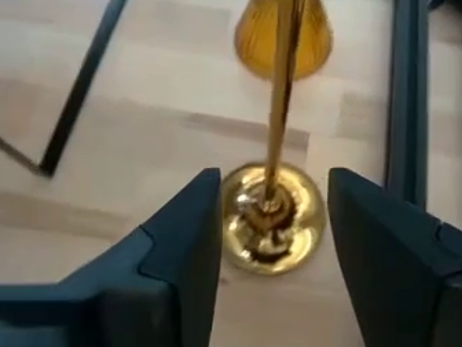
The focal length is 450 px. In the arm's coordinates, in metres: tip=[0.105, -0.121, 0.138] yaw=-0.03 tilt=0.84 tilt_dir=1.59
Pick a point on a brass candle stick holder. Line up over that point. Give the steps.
Brass candle stick holder: at (289, 212)
Where the gripper would land: (277, 278)
Offset right in the image: about 0.008 m
Offset up in the image: about 0.033 m
Image right, in the arm's axes = (cos(yaw), sin(yaw)) = (cos(-0.03), sin(-0.03)) = (1.000, -0.030)
Image up, in the arm's axes = (-sin(yaw), cos(yaw)) = (0.030, 1.000)
Move = offset right * image right + offset up * image up = 0.008 * (1.000, -0.030) + 0.033 * (0.030, 1.000) = (0.009, 0.033) m
Goal = tip + move = (0.105, -0.121) + (0.009, 0.033) = (0.114, -0.088) m
Length of the move = sqrt(0.009^2 + 0.033^2) = 0.034 m
Lined up before moving (within 0.02 m)? 0.034 >= 0.02, so no
